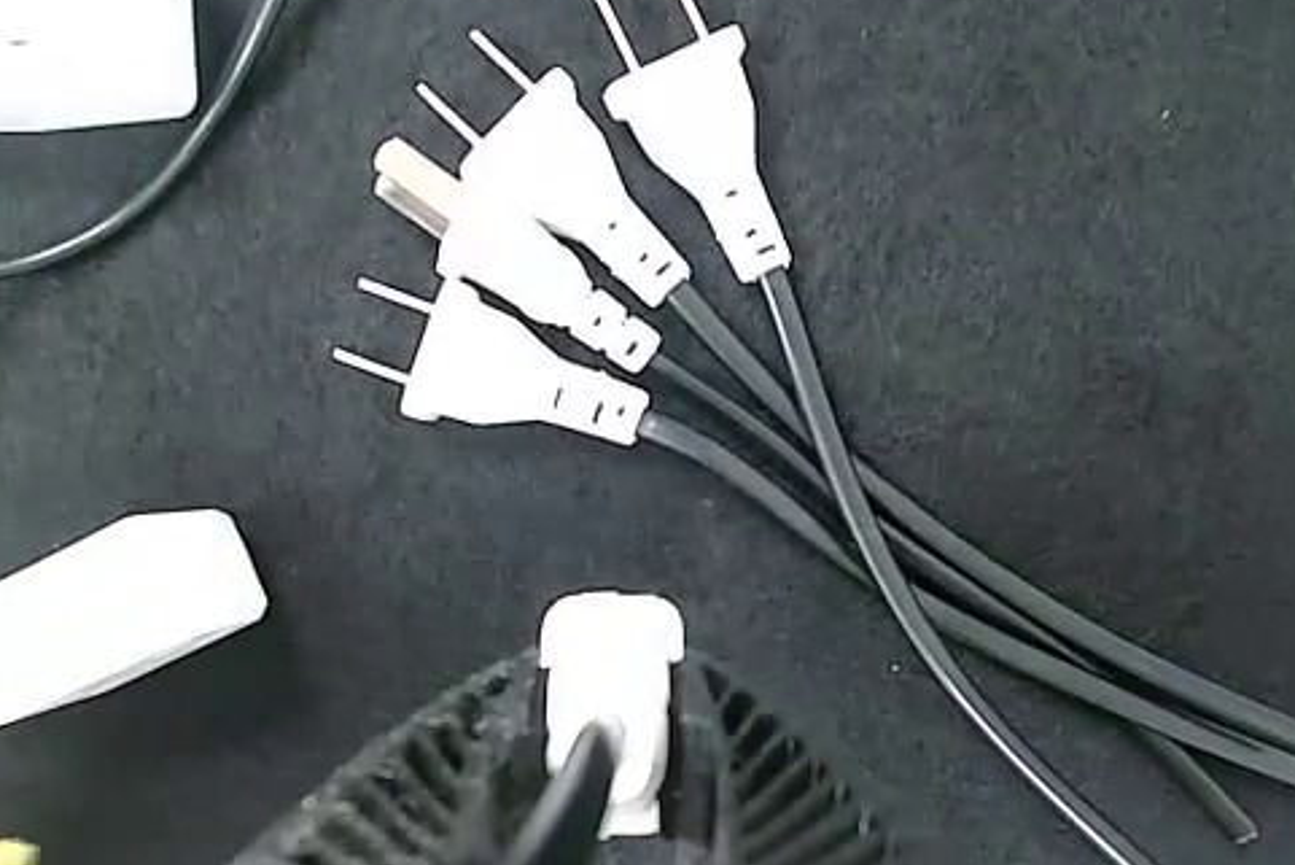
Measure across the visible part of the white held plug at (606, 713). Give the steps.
Physical size ≈ 1.3 cm
Endpoints: (544, 709), (667, 718)
Size in pixels = √((667 − 544)² + (718 − 709)²) = 123 px
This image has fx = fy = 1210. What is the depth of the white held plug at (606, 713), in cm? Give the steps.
Depth = focal length × physical size / size in pixels = 1210 × 1.3 / 123 = 12.8 cm
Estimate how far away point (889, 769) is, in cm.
20.5
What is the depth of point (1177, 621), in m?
0.20
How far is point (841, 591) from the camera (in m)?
0.20
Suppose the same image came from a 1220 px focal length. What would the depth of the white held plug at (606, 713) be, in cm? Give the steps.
Depth = focal length × physical size / size in pixels = 1220 × 1.3 / 123 = 12.9 cm
